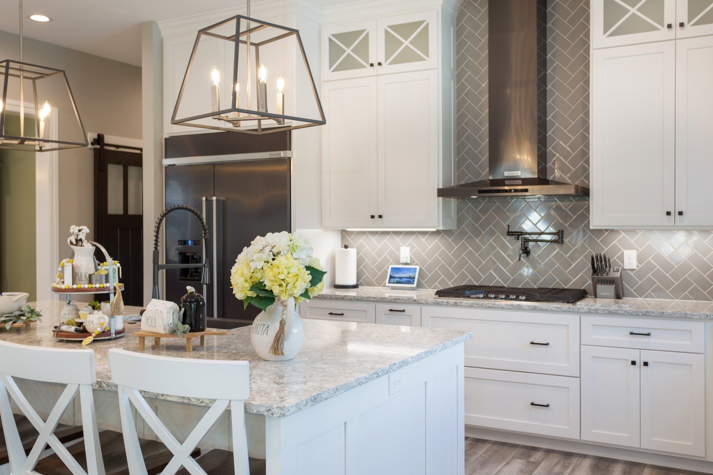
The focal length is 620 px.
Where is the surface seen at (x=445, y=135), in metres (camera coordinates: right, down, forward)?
(0.60, -0.68, 4.16)

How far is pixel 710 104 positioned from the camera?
332 centimetres

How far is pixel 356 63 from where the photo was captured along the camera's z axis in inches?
170

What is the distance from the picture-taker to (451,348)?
2.43 m

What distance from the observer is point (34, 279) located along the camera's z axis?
546cm

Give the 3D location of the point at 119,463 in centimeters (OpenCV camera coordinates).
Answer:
(-75, 71, 196)

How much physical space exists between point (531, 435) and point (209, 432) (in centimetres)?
230

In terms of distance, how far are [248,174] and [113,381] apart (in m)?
2.70

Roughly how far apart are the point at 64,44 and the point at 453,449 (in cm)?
446

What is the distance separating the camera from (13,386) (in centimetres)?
190

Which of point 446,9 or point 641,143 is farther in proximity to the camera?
point 446,9

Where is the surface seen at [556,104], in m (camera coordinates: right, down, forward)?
(1.30, -0.86, 4.02)

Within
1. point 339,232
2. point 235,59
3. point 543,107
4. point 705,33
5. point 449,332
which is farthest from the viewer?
point 339,232

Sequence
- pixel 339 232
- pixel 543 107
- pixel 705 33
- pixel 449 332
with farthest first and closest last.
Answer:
pixel 339 232 → pixel 543 107 → pixel 705 33 → pixel 449 332

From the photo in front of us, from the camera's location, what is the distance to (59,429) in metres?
2.32

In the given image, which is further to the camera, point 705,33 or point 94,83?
point 94,83

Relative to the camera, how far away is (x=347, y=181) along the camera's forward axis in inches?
171

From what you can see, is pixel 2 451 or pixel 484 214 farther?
pixel 484 214

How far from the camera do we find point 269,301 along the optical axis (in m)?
1.96

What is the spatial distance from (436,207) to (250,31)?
221cm

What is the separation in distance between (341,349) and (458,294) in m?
1.76

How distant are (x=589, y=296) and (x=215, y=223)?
8.27 ft

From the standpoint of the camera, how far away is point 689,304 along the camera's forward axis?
3547mm
